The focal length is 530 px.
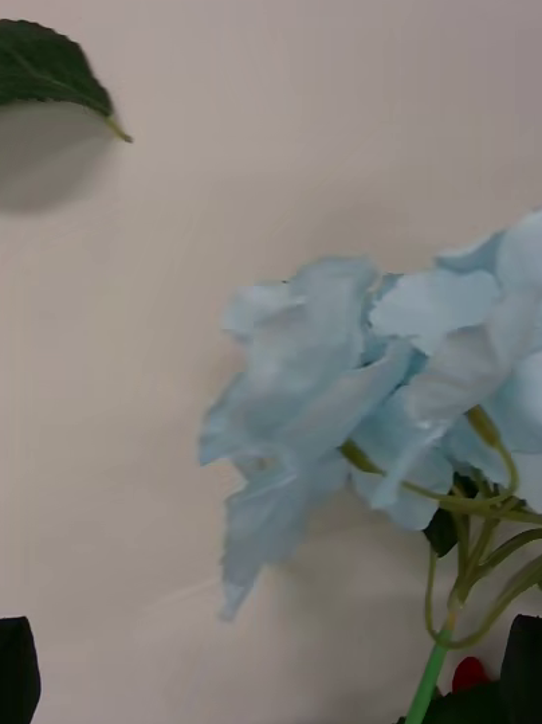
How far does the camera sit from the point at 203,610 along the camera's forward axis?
0.202 metres

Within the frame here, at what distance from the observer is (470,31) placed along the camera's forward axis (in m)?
0.226

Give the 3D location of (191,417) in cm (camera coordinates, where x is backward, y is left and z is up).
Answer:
(-21.3, 3.2, -2.2)

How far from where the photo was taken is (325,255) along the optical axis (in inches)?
8.56

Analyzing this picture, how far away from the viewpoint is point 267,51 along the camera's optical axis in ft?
0.764

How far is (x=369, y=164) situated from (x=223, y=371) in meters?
0.106

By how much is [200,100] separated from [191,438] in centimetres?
14.7

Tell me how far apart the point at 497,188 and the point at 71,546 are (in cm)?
22.6

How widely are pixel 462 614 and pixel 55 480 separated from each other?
0.551 ft

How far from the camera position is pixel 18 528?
0.696 feet

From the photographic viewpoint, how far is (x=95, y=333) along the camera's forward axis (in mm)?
221

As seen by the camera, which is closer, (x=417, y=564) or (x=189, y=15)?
(x=417, y=564)

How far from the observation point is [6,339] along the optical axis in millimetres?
224

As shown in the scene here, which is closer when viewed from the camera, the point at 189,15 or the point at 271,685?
the point at 271,685

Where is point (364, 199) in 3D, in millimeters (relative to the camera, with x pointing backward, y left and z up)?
(-220, -39, 68)

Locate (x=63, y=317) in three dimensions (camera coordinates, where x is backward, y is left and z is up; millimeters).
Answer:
(-223, 88, 19)

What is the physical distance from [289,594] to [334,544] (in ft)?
0.085

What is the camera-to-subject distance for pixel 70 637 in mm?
205

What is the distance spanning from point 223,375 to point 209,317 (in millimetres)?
25

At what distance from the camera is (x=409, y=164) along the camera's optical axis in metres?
0.220
